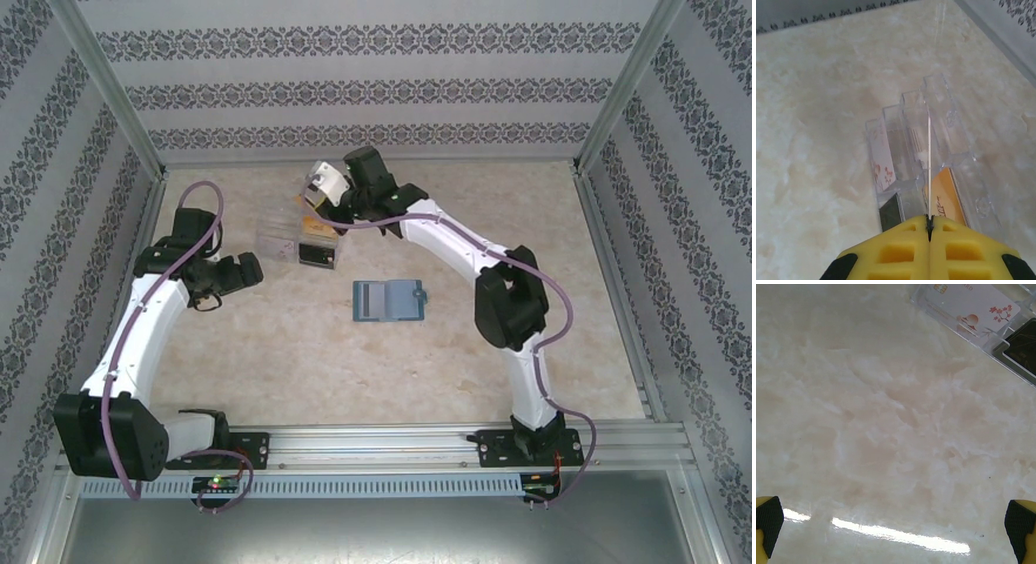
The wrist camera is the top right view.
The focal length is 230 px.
Operator: How far is the white flowered card at (881, 166) in front of your fingers, counting only the direction they point?
Robot: About 16.6 cm, forward only.
Operator: Operator question: is the white flowered card at (881, 166) to the gripper's left in this view? (yes/no)
Robot: Yes
Operator: Which is closest to the pincers, the black card at (889, 212) or the orange card at (944, 195)?
Robot: It's the orange card that's closer.
